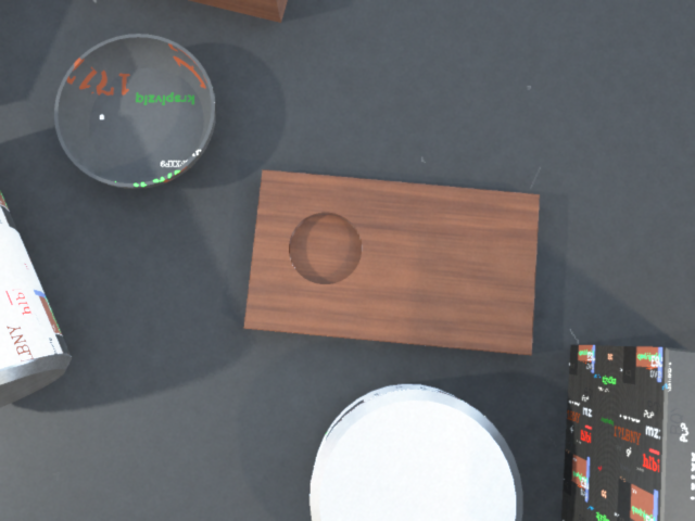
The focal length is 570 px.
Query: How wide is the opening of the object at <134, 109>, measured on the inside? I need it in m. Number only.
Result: 0.070
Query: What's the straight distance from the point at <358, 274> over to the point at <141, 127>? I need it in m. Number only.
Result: 0.127
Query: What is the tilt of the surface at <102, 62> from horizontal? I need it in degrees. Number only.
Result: 66
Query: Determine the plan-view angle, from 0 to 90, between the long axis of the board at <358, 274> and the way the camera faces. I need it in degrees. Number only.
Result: 85
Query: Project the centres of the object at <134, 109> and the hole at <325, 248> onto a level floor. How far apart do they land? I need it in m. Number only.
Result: 0.107
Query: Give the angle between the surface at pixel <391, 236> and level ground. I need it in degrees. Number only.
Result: 0
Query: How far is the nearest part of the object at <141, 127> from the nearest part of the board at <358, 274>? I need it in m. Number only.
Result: 0.027
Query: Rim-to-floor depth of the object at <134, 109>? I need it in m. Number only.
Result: 0.016
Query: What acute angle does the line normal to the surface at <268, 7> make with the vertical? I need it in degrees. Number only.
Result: 90
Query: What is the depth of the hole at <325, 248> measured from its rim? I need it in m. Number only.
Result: 0.005
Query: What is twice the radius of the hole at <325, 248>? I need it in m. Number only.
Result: 0.033
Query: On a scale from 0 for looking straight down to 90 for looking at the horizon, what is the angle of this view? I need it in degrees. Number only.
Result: 8
